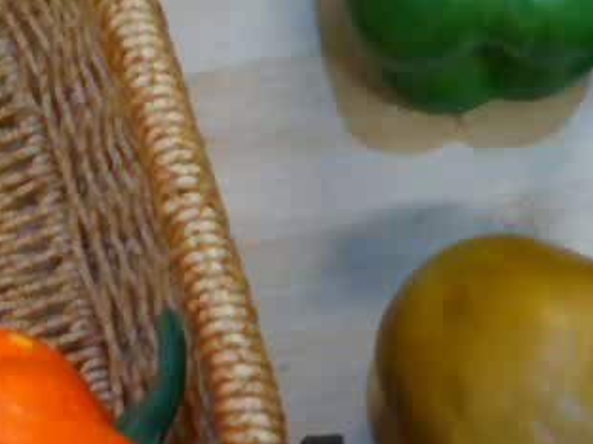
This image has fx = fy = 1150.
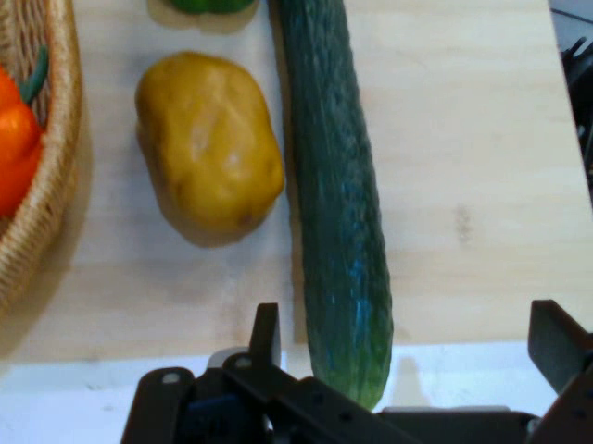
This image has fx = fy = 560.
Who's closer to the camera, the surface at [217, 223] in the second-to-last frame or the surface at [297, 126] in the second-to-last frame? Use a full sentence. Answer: Of the two, the surface at [217, 223] in the second-to-last frame and the surface at [297, 126] in the second-to-last frame, the one nearest the camera is the surface at [217, 223] in the second-to-last frame.
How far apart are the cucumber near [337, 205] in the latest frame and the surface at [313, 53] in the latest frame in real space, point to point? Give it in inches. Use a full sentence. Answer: The cucumber near [337, 205] in the latest frame and the surface at [313, 53] in the latest frame are 3.3 inches apart.
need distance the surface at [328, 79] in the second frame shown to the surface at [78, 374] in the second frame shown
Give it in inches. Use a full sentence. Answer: The real-world distance between the surface at [328, 79] in the second frame shown and the surface at [78, 374] in the second frame shown is approximately 7.2 inches.
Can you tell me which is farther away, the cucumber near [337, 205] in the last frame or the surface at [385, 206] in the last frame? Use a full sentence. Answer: Depth comparison of the cucumber near [337, 205] in the last frame and the surface at [385, 206] in the last frame: the farther is the surface at [385, 206] in the last frame.
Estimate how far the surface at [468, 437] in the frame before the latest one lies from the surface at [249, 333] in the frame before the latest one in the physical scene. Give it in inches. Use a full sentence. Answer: Going straight from the surface at [249, 333] in the frame before the latest one to the surface at [468, 437] in the frame before the latest one covers 1.8 inches.
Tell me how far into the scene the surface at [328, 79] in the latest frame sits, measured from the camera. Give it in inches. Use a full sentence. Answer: The distance between the lens and the surface at [328, 79] in the latest frame is 10.6 inches.
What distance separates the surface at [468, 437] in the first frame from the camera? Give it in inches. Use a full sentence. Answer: The surface at [468, 437] in the first frame sits 8.0 inches from the camera.
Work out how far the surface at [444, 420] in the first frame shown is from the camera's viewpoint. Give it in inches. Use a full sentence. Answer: Along the camera's viewing axis, the surface at [444, 420] in the first frame shown is 8.2 inches out.
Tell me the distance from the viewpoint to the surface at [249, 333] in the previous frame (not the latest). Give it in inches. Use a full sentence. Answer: From where the picture was taken, the surface at [249, 333] in the previous frame (not the latest) is about 7.6 inches away.
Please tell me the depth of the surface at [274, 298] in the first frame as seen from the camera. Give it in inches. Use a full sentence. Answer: Relative to the camera, the surface at [274, 298] in the first frame sits at a depth of 10.8 inches.
